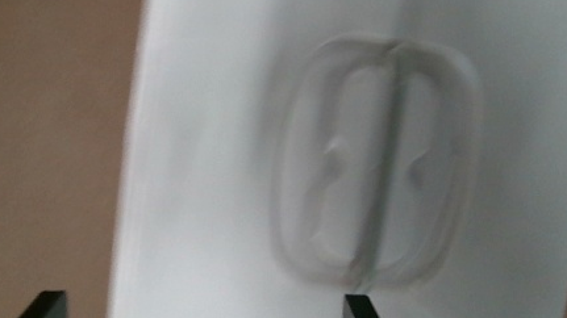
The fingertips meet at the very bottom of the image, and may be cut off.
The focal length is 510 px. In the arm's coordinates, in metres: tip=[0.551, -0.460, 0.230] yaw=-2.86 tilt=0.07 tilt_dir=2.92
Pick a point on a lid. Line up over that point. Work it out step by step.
Lid: pixel (234, 33)
Where the gripper would land: (206, 238)
Error right in the picture ≈ 0.015 m
Error up in the picture ≈ 0.090 m
Picture right, in the arm's axes = (cos(yaw), sin(yaw)) = (cos(-2.86), sin(-2.86)) = (-0.961, -0.278)
Picture up, in the arm's axes = (-sin(yaw), cos(yaw)) = (0.278, -0.961)
Move = error right × picture right + error up × picture up = 0.015 × (-0.961, -0.278) + 0.090 × (0.278, -0.961) = (0.011, -0.091) m
Target = tip + move = (0.551, -0.460) + (0.011, -0.091) = (0.562, -0.551) m
Distance to move = √(0.011² + (-0.091)²) = 0.092 m
Lined up to begin with (within 0.02 m)? 0.092 ≥ 0.02, so no
